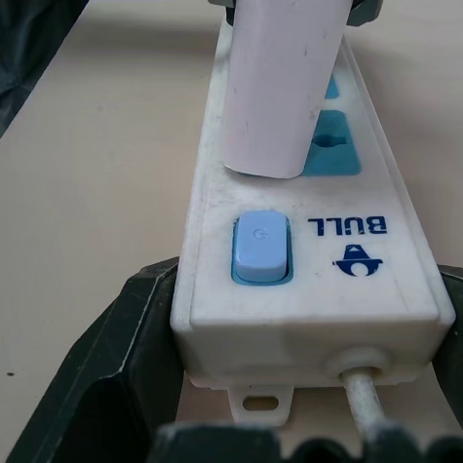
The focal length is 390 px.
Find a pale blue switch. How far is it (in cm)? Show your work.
Pixel: (259, 253)
Endpoints: (234, 246), (287, 246)
Apparent span = 287 - 234 = 53 px
Physical span ≈ 1.1 cm
Depth = focal length × physical span / apparent span = 390 × 1.1 / 53 = 8.1 cm
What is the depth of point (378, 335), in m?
0.07
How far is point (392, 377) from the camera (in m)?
0.09
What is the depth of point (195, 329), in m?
0.07
